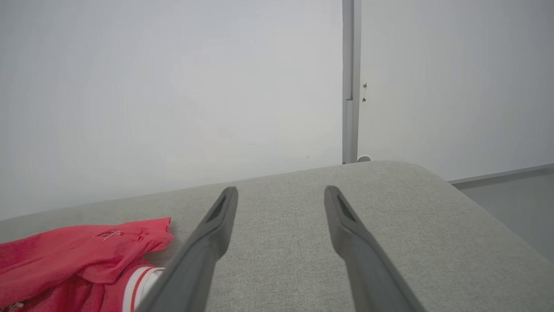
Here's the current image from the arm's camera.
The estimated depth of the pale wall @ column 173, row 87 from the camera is 20.5 inches.
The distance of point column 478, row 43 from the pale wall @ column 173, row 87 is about 33.7 inches.
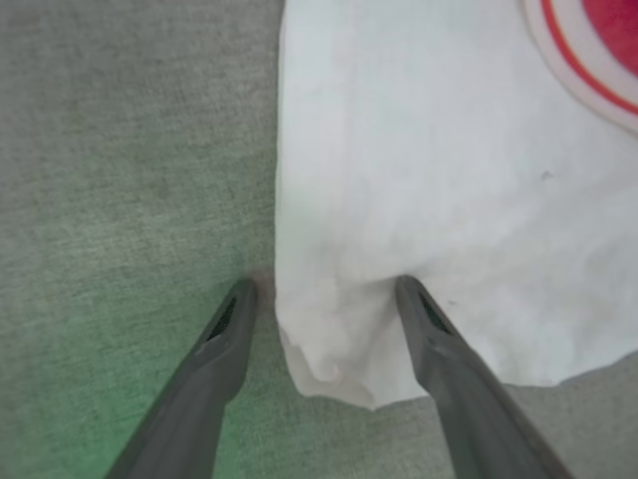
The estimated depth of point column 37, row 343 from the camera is 3.2 inches.
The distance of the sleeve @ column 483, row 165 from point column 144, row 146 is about 3.5 inches.
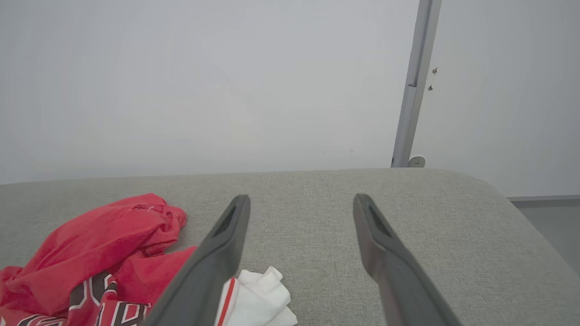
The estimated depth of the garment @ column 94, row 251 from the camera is 9.5 inches.
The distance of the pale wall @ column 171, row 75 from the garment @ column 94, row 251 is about 15.7 inches.
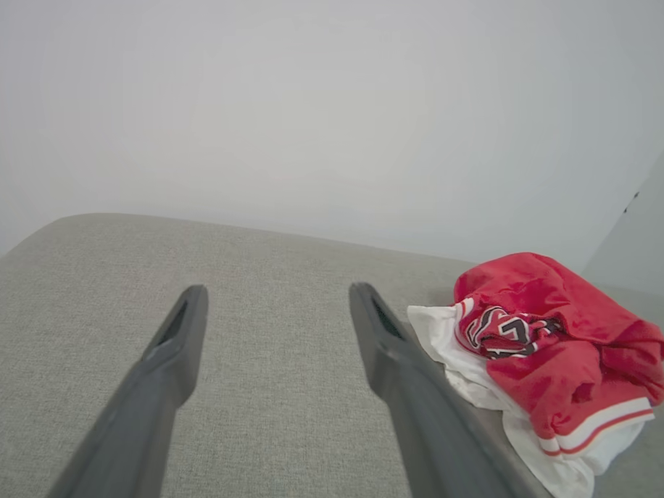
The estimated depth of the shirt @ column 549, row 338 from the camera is 12.1 inches.
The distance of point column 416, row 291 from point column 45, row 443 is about 14.9 inches.
